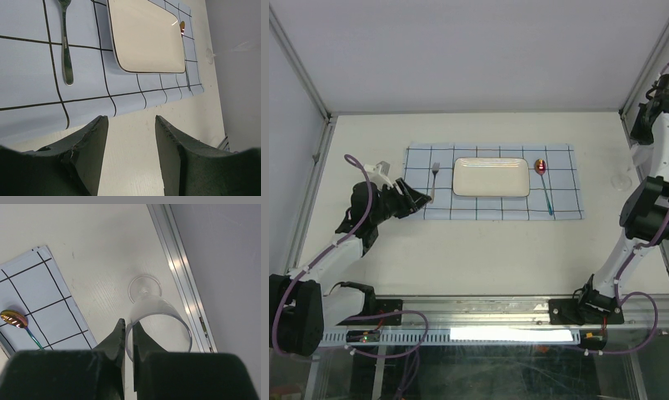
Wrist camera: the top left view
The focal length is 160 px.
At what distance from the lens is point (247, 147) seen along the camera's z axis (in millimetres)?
737

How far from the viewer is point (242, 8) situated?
0.67 metres

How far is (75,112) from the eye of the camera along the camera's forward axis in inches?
8.60

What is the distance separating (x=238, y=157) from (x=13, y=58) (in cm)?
22.3

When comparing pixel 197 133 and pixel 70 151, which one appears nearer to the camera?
pixel 70 151

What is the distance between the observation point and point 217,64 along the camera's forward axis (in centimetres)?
76.0

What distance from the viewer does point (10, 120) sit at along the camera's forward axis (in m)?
0.17

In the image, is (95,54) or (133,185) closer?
(95,54)

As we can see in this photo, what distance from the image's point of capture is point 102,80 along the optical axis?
0.27m

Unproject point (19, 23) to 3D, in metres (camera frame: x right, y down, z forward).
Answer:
(-0.132, -0.090, 0.189)

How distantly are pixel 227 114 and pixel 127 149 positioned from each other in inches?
26.20

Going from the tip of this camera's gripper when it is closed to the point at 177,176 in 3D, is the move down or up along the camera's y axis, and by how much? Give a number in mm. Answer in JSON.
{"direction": "down", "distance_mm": 18}

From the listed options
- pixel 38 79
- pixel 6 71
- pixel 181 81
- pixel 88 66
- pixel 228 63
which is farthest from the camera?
pixel 228 63

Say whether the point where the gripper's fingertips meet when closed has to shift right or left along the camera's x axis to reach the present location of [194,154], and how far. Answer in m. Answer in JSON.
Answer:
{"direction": "right", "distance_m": 0.023}

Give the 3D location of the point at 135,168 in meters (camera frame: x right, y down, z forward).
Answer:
(0.009, 0.132, 0.304)

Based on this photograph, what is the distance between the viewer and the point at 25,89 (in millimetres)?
185

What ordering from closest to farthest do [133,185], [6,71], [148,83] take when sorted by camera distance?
[6,71], [133,185], [148,83]

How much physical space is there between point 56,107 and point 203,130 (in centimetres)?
51.5

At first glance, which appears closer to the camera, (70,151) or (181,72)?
(70,151)

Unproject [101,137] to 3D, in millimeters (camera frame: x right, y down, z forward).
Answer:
(-22, 29, 122)

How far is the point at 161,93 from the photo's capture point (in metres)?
0.38

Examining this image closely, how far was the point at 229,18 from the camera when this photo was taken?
0.70 metres

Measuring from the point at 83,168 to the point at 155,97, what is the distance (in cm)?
29.0

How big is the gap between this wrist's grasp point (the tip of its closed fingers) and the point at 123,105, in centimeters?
13.5

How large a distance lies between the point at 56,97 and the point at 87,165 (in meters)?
0.15

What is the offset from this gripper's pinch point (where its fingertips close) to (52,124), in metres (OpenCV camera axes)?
(-0.096, 0.013, 0.046)

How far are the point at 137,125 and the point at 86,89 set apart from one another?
128 millimetres
